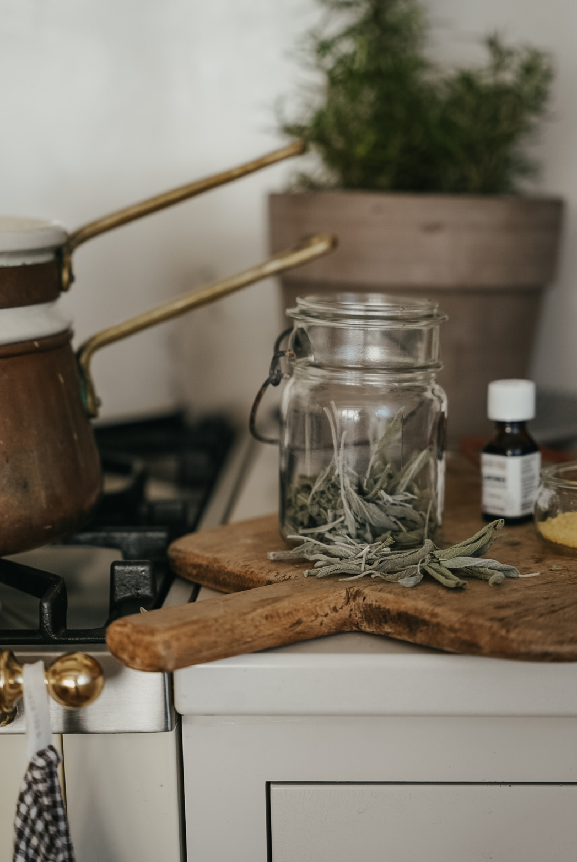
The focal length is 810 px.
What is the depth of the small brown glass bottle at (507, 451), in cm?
59.7
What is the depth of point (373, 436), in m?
0.531
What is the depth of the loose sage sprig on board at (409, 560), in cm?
48.4
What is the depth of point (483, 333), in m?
0.807
